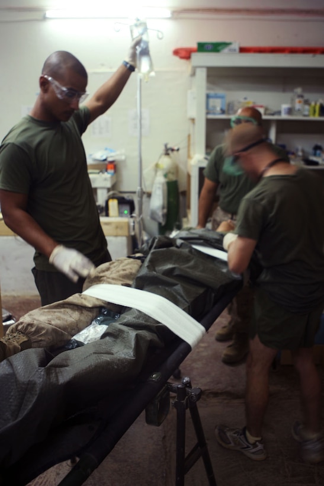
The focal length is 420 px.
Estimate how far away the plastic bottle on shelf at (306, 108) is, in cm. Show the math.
Edges: (307, 99), (306, 116)
Actual size ≈ 14.2 cm
Size in pixels = √((307 − 306)² + (116 − 99)²) = 17 px
Depth = focal length × actual size ÷ size in pixels = 420 × 14.2 ÷ 17 = 350.8 cm
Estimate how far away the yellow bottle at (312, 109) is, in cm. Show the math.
Edges: (312, 101), (311, 116)
Actual size ≈ 12.8 cm
Size in pixels = √((312 − 311)² + (116 − 101)²) = 15 px
Depth = focal length × actual size ÷ size in pixels = 420 × 12.8 ÷ 15 = 358.4 cm
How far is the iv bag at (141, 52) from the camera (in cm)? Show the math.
Edges: (137, 19), (146, 77)
Actual size ≈ 33.7 cm
Size in pixels = √((146 − 137)² + (77 − 19)²) = 59 px
Depth = focal length × actual size ÷ size in pixels = 420 × 33.7 ÷ 59 = 239.9 cm
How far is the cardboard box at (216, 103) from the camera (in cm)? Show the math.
Edges: (215, 92), (215, 115)
Actual size ≈ 18.6 cm
Size in pixels = 115 − 92 = 23 px
Depth = focal length × actual size ÷ size in pixels = 420 × 18.6 ÷ 23 = 339.7 cm
